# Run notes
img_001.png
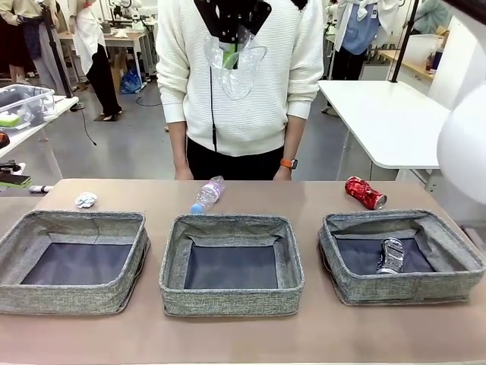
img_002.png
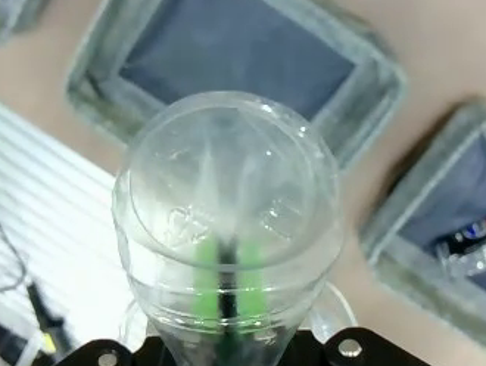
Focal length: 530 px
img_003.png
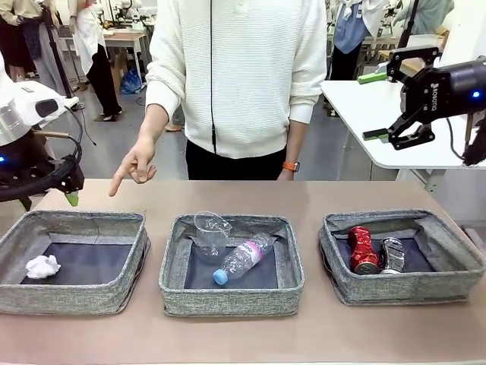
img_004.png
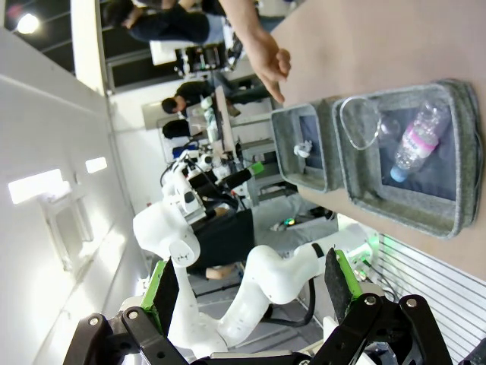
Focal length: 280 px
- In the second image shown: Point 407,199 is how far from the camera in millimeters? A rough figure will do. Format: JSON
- {"result_mm": 559}
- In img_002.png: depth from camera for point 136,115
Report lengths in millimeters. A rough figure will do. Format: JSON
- {"result_mm": 586}
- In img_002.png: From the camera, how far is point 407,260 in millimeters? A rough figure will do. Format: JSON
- {"result_mm": 647}
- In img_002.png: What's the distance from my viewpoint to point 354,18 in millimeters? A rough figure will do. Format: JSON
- {"result_mm": 528}
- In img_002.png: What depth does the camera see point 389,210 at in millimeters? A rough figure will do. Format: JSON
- {"result_mm": 578}
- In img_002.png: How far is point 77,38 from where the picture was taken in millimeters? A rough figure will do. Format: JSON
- {"result_mm": 563}
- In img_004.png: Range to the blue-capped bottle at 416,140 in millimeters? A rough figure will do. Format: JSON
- {"result_mm": 368}
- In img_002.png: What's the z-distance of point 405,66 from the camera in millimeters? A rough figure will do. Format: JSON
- {"result_mm": 554}
